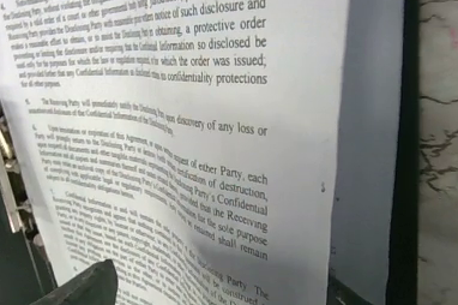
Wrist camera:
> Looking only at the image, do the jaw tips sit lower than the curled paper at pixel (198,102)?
yes
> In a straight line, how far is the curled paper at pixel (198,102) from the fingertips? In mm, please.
56
